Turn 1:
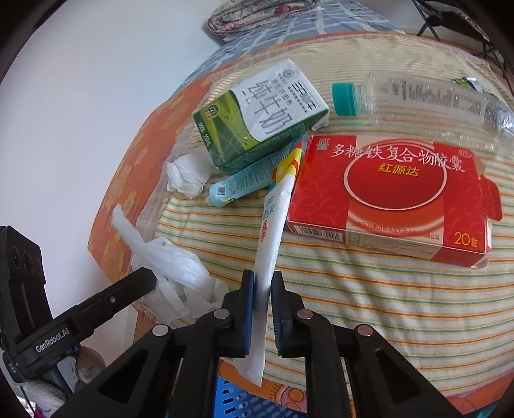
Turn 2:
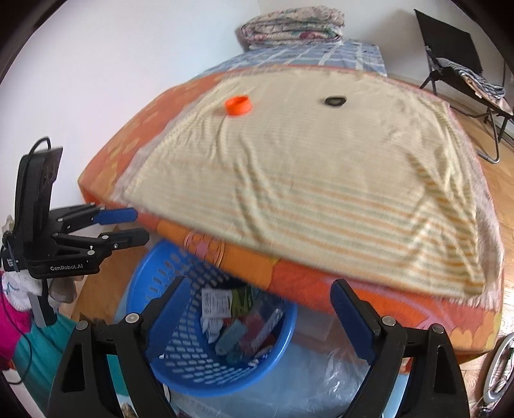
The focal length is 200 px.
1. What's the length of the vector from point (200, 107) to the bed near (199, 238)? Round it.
Approx. 34 centimeters.
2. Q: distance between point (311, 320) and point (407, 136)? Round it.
Approx. 41 centimeters.
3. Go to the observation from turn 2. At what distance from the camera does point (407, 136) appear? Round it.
Approx. 21 centimeters.
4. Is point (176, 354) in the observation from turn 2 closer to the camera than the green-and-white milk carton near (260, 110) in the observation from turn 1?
No.
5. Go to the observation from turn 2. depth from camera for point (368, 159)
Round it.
Approx. 20 centimeters.
